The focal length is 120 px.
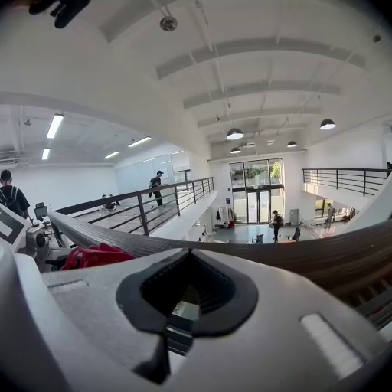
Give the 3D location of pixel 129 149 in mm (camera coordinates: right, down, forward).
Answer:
(-3452, -2425, 5250)

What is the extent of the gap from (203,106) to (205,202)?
11.972ft

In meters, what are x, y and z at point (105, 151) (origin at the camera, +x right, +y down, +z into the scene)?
(-5.053, -2.496, 5.147)

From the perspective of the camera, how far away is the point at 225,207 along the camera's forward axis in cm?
750.1

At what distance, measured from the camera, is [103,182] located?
5.501 m

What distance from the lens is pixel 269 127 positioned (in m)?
4.752

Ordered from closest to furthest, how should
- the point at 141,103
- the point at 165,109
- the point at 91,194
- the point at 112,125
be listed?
the point at 141,103
the point at 165,109
the point at 112,125
the point at 91,194

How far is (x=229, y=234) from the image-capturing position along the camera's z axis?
6612 mm

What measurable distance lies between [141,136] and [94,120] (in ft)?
7.095

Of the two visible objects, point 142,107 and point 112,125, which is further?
point 112,125

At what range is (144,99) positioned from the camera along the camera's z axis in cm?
164.6

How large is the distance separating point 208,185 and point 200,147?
7.390ft

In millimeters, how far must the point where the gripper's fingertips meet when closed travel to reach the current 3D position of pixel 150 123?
2413

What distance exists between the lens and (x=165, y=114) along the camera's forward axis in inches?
92.50

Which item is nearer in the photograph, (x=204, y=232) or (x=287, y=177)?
(x=204, y=232)

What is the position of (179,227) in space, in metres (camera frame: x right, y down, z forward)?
(-0.372, 0.711, 2.573)

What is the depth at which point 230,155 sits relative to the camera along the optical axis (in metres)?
6.837

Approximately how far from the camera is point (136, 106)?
148.7 cm

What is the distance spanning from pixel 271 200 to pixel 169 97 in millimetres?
7807

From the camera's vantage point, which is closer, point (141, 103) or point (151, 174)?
point (141, 103)

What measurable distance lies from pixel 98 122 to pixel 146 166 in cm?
289.2

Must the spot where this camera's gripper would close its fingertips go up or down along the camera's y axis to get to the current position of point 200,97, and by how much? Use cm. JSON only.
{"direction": "up", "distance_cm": 318.9}

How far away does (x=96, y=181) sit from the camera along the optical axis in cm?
507.7

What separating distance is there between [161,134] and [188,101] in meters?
2.050

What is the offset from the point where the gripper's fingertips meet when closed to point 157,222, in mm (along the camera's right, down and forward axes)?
(-804, 530, 2230)

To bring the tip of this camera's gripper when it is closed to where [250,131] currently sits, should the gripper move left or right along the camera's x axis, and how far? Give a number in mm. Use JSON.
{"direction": "right", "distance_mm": 2755}

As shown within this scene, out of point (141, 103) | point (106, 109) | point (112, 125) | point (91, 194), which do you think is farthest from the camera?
point (91, 194)
